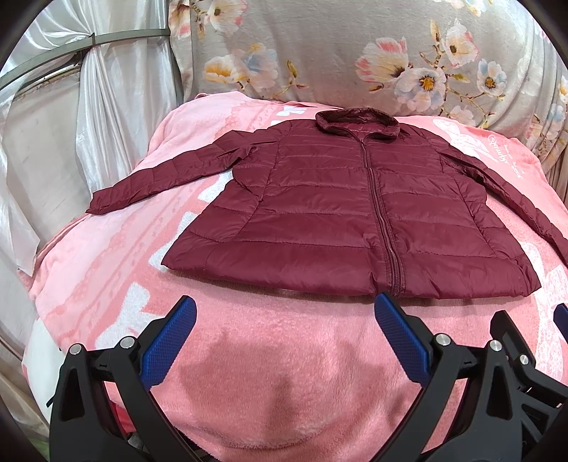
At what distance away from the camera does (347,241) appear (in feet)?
0.753

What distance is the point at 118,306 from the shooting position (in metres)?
0.215

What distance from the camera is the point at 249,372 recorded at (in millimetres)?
166

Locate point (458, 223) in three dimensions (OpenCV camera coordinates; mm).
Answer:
(252, -10, 239)

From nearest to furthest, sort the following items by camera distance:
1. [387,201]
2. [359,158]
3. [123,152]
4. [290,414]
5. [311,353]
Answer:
[290,414] < [311,353] < [387,201] < [359,158] < [123,152]

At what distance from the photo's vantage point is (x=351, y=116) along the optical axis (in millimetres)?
550

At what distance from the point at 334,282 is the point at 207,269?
13.5 cm

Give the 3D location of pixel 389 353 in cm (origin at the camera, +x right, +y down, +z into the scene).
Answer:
(9.9, 11.6, 16.4)

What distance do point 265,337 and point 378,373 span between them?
11.3 centimetres

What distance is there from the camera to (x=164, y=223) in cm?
33.4

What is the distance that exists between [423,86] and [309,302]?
0.799 metres

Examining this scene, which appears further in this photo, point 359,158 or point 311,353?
point 359,158

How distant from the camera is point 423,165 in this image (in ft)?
1.217

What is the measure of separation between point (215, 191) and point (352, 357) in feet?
1.127

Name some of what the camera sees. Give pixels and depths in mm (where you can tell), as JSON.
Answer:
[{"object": "silvery curtain", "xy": [89, 124]}, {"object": "maroon quilted puffer jacket", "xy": [355, 213], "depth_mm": 274}, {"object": "pink fleece blanket", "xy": [284, 373], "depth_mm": 164}]

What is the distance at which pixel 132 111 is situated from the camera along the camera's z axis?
1.557ft

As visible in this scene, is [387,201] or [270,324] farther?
[387,201]

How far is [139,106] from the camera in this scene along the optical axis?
0.496 metres
